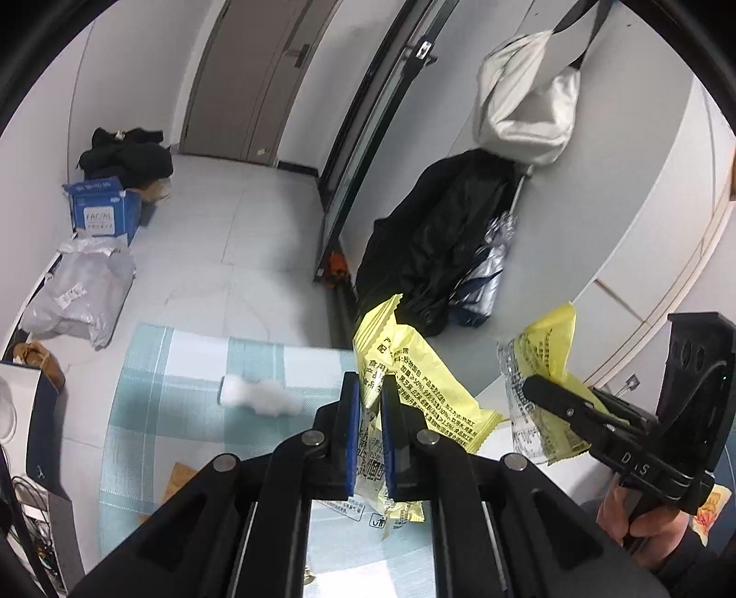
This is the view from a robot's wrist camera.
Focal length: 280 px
How far off is the spot at (600, 245) from the checked tablecloth at (161, 396) in cm?
61.6 centimetres

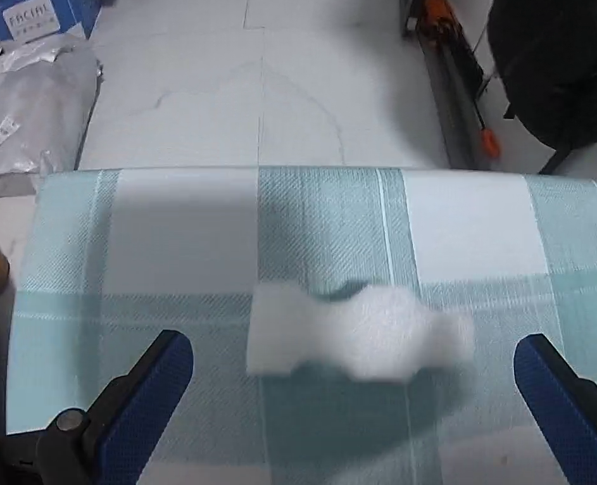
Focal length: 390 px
How far off is the spot at (25, 132) from the teal checked tablecloth at (572, 241) in cm?
79.2 centimetres

